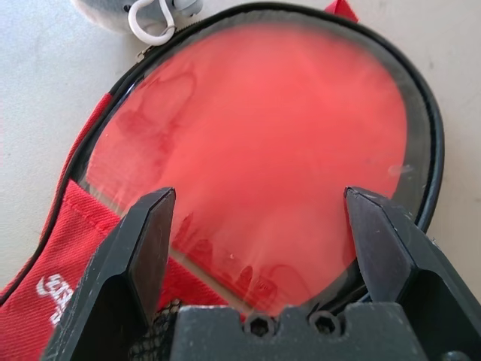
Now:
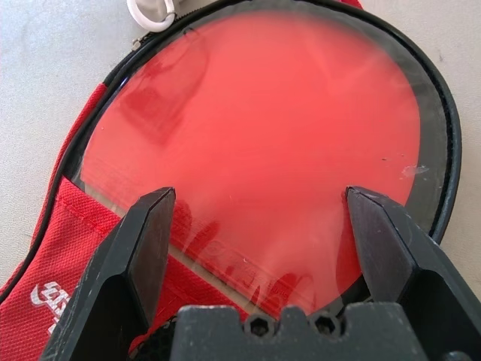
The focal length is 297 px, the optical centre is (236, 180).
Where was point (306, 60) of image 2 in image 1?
[285, 80]
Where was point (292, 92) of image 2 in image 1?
[270, 110]
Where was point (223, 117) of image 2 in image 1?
[206, 134]
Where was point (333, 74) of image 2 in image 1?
[309, 94]
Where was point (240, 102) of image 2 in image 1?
[221, 120]
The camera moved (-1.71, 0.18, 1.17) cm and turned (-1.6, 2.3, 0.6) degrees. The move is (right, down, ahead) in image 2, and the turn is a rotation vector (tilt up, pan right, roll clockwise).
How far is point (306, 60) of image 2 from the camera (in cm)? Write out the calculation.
In image 1: (285, 80)
Lens distortion: small
With the camera's turn undone = (285, 80) rotated by (1.6, -2.3, -0.6) degrees = (272, 71)
Disparity in x = 272 - 306 = -34 px
Pixels from centre = 272 - 236 = 36 px
Depth = (focal length * move right - pixels from centre * move ahead) / disparity = (297 * (-1.71) - 36 * 1.17) / (-34) = (-507.87 - 42.12) / (-34) = -549.99 / (-34) = 16.2 cm
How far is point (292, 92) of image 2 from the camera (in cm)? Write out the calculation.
In image 1: (270, 110)
Lens distortion: small
With the camera's turn undone = (270, 110) rotated by (1.6, -2.3, -0.6) degrees = (257, 101)
Disparity in x = 257 - 292 = -35 px
Pixels from centre = 257 - 236 = 21 px
Depth = (focal length * move right - pixels from centre * move ahead) / disparity = (297 * (-1.71) - 21 * 1.17) / (-35) = (-507.87 - 24.57) / (-35) = -532.44 / (-35) = 15.2 cm
